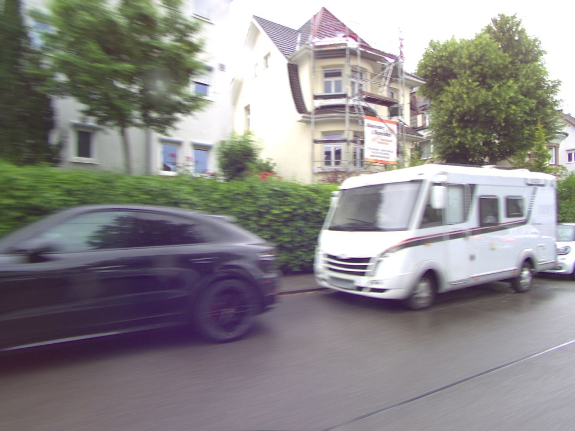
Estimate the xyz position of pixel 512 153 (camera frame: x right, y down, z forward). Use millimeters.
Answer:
(14272, -3757, 23345)

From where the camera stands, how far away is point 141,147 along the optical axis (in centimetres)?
1111

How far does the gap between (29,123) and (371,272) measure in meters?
7.72

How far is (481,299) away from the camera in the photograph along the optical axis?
701 cm

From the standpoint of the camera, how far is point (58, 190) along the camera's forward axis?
6.38 m

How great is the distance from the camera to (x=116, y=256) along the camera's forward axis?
366 centimetres

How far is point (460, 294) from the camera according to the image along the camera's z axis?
7.48 metres

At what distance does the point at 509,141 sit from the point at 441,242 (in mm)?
19755

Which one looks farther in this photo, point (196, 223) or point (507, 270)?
point (507, 270)

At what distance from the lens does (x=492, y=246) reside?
24.3ft

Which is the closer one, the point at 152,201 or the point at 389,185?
the point at 389,185

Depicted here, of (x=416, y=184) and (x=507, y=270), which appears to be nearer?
(x=416, y=184)

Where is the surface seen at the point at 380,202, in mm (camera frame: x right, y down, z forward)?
(2260, -315, 8811)

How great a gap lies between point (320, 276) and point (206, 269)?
3459 mm

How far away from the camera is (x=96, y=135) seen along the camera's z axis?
1033cm

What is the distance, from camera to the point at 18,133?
23.2 feet

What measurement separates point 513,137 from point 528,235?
17.1 metres

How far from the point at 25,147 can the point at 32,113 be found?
0.70 meters

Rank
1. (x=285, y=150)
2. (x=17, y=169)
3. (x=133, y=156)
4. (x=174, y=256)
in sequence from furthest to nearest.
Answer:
(x=285, y=150)
(x=133, y=156)
(x=17, y=169)
(x=174, y=256)

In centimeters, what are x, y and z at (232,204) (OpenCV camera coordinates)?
(-133, -24, 842)

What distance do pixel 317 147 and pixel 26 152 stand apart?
498 inches

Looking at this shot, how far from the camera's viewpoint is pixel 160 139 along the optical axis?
1193 centimetres

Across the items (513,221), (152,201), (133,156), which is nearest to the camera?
(152,201)
